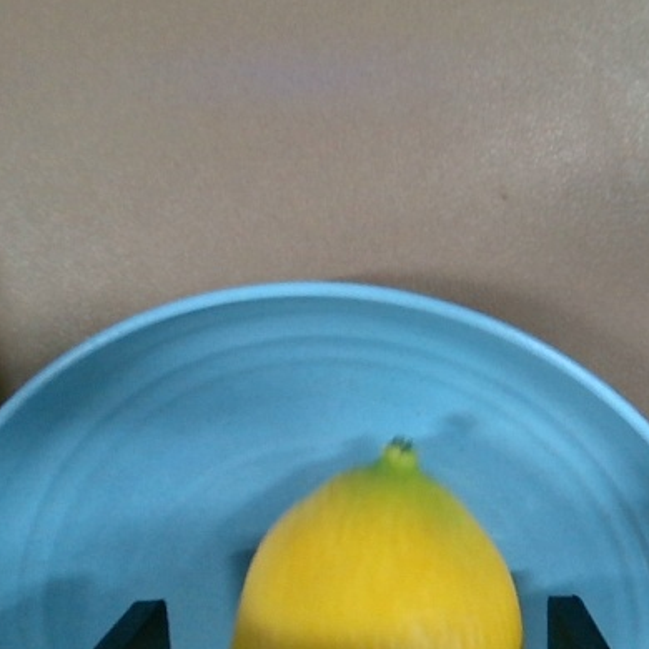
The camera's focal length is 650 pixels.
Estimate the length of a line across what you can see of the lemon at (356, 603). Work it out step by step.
Physical size ≈ 5.7 cm
Opposite edges: (240, 603), (520, 603)
Size in the image = 520 - 240 = 280 px
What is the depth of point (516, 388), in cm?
14.6
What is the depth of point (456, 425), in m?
0.156
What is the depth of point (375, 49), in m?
0.148
